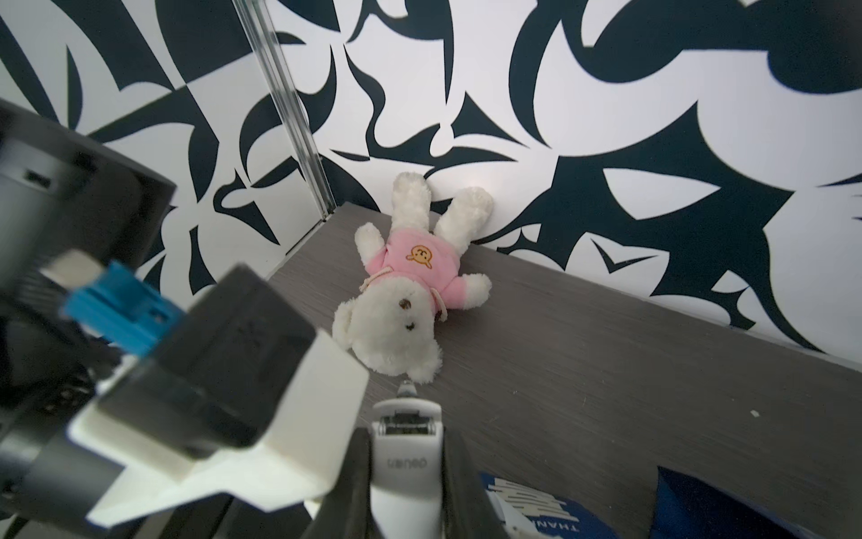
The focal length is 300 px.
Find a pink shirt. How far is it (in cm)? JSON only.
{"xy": [420, 257], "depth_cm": 43.6}
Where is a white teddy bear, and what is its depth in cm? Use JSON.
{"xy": [414, 285], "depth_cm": 38.9}
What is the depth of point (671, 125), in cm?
32.7
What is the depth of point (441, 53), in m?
0.399
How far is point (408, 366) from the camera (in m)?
0.393
